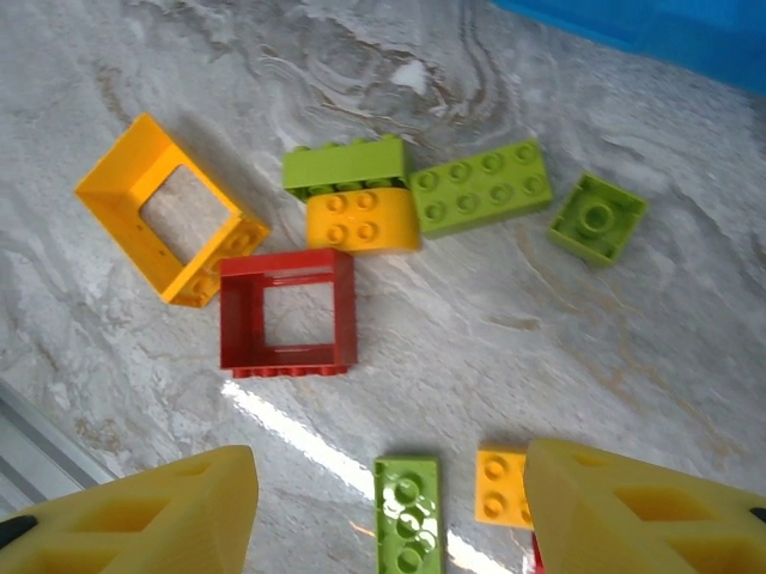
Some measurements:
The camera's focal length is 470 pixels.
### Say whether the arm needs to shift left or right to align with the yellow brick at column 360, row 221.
left

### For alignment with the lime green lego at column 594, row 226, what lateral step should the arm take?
9.5 cm right

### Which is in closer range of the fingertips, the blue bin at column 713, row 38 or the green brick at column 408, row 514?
the green brick

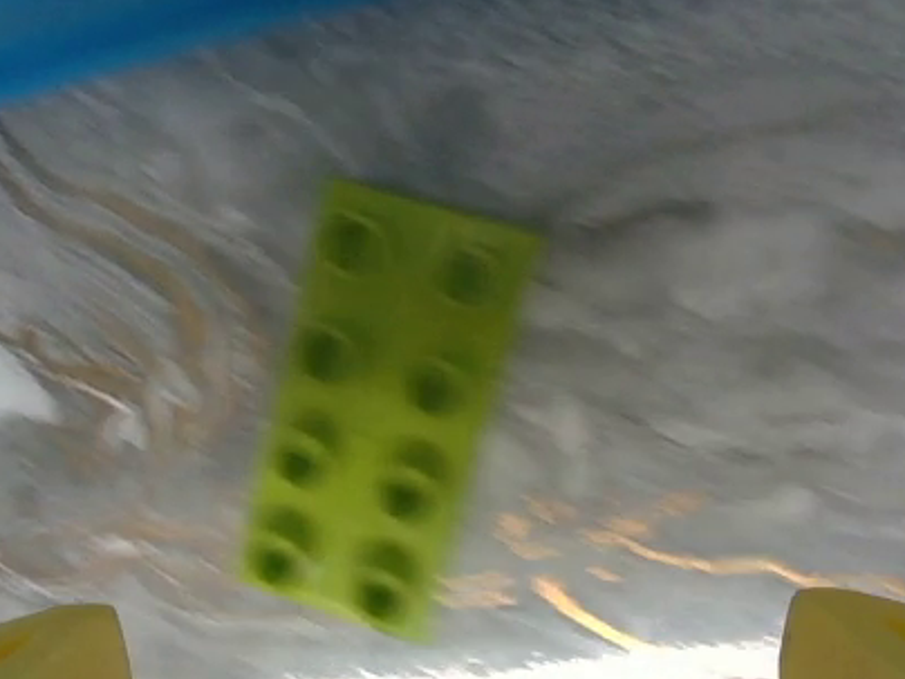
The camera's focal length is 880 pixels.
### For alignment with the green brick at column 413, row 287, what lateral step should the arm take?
0.5 cm left

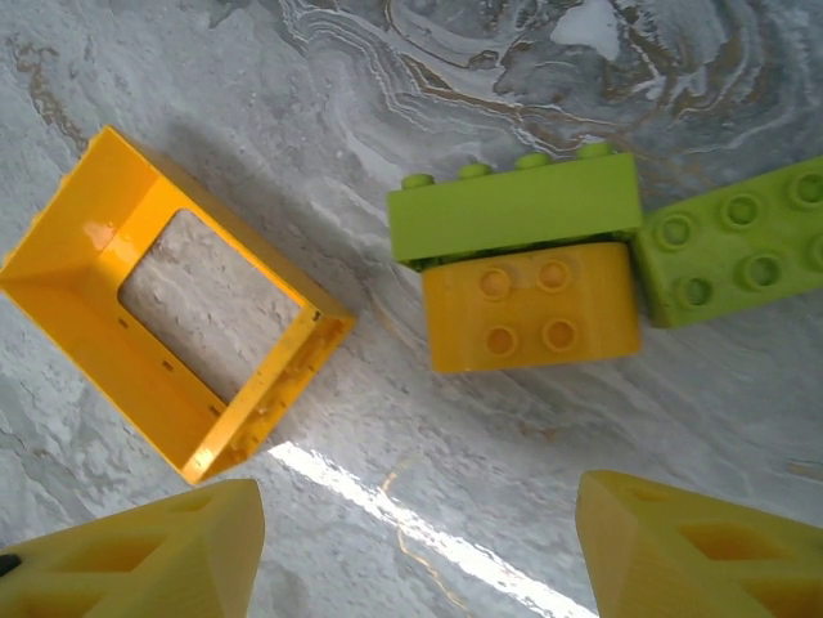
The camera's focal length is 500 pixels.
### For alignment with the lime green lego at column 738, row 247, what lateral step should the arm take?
8.2 cm right

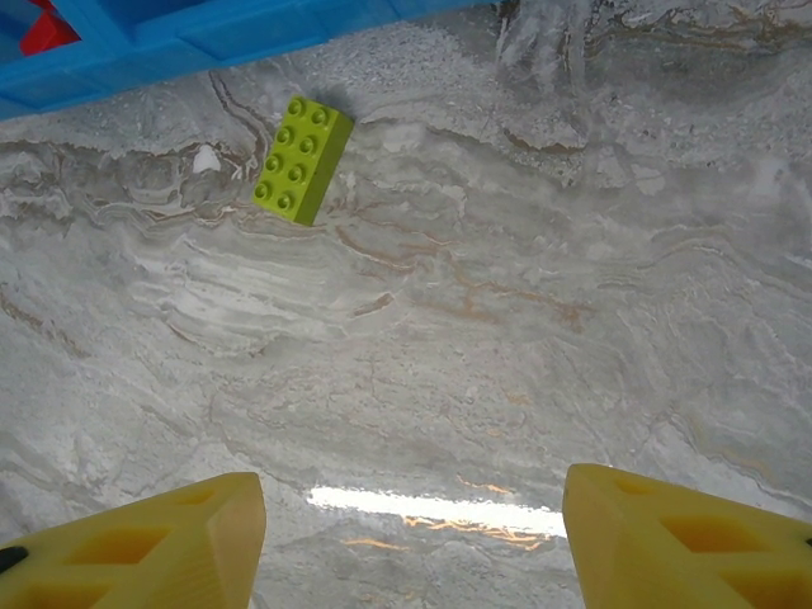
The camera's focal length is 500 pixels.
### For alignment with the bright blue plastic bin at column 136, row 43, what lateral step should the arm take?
14.3 cm left

